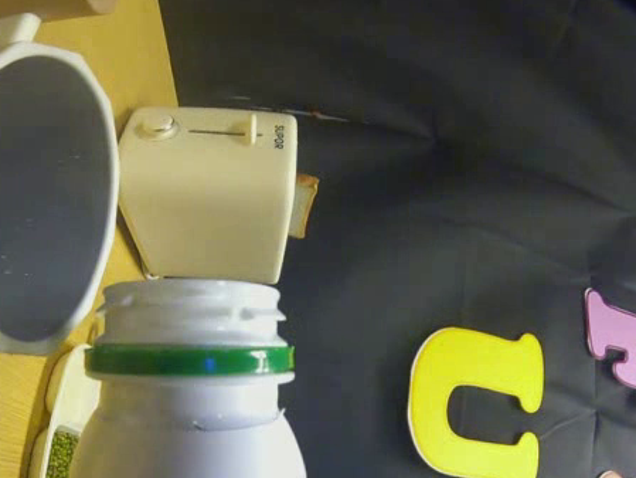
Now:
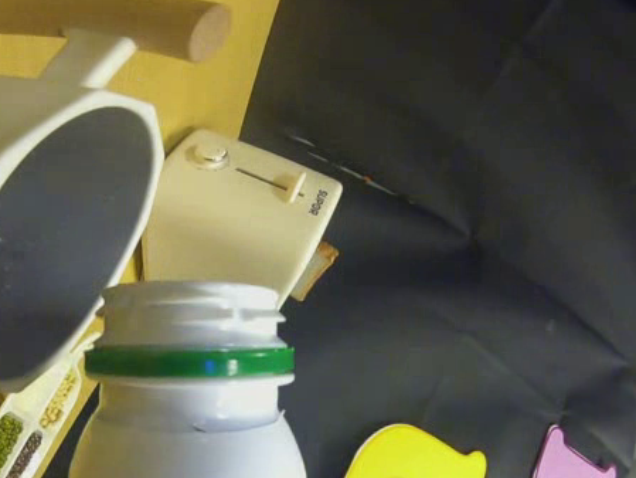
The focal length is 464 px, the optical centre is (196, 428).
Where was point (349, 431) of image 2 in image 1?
[398, 348]
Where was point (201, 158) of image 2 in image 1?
[152, 131]
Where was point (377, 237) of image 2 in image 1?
[349, 158]
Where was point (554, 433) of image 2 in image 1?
[591, 296]
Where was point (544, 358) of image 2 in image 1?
[552, 230]
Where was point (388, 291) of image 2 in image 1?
[379, 207]
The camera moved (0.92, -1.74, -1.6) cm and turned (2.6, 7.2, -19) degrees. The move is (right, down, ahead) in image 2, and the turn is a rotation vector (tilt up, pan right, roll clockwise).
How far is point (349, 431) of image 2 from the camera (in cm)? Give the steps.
Same point in image 1: (398, 348)
Lens distortion: too large to triangulate
Depth ≈ 81.9 cm
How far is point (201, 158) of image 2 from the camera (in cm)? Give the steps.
Same point in image 1: (152, 131)
Lens distortion: too large to triangulate
Depth ≈ 39.5 cm
